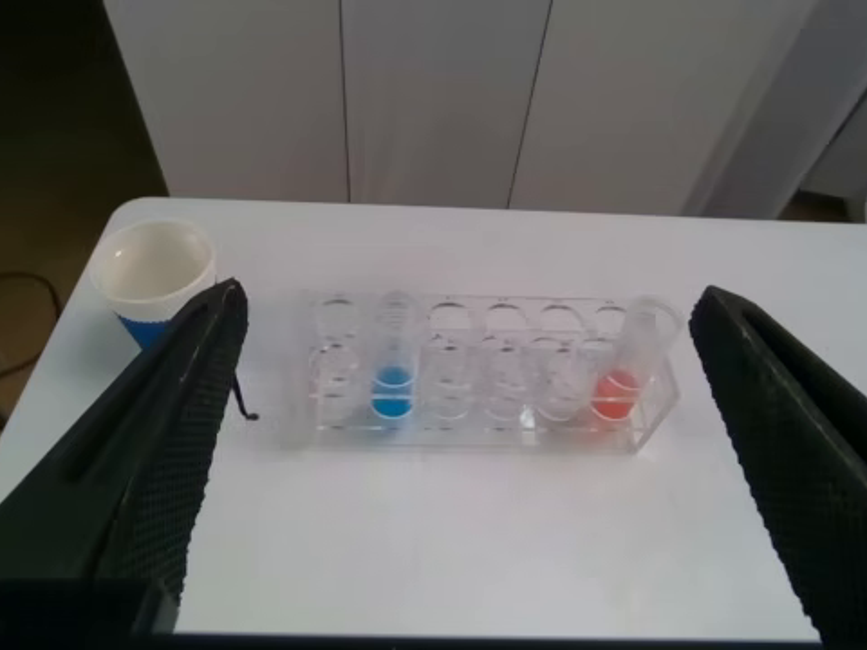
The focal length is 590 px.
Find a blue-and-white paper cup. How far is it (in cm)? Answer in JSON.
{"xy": [154, 260], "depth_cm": 38.3}
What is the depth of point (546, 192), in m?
1.356
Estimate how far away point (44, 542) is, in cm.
6.5
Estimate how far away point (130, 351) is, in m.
0.434
